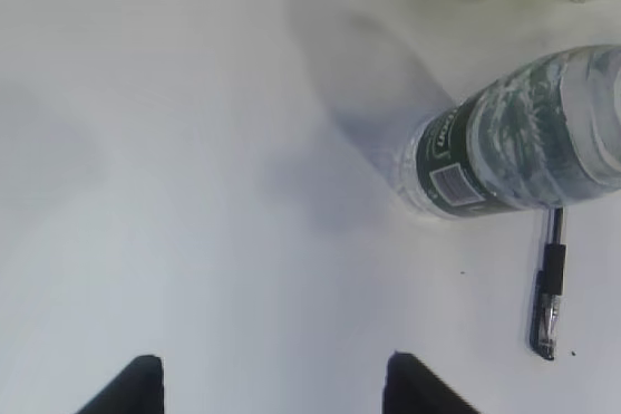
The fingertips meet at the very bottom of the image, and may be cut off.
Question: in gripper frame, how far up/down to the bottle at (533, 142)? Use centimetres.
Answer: You'd move 3.7 cm up.

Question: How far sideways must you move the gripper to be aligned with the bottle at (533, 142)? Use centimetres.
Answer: Should be 9.6 cm to the right.

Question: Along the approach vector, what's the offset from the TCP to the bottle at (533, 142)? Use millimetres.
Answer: 104 mm forward.

